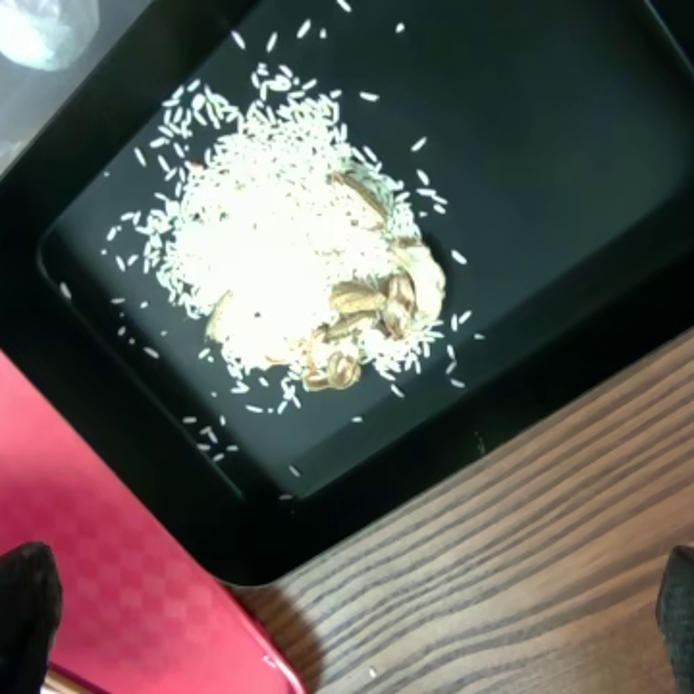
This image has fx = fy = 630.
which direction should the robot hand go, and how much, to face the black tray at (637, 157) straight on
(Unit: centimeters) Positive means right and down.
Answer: (9.8, -4.0)
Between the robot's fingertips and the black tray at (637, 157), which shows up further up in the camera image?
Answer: the black tray at (637, 157)
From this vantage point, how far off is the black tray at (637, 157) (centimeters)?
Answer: 22.0
